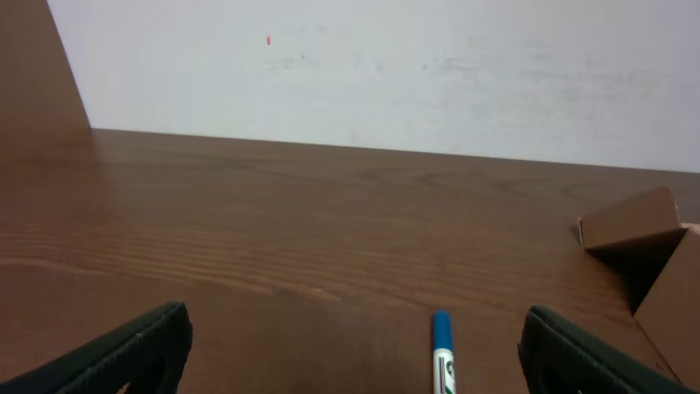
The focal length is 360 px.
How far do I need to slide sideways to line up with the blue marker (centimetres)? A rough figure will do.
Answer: 7 right
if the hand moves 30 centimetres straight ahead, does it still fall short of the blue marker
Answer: No
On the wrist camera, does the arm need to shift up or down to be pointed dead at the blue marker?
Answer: down
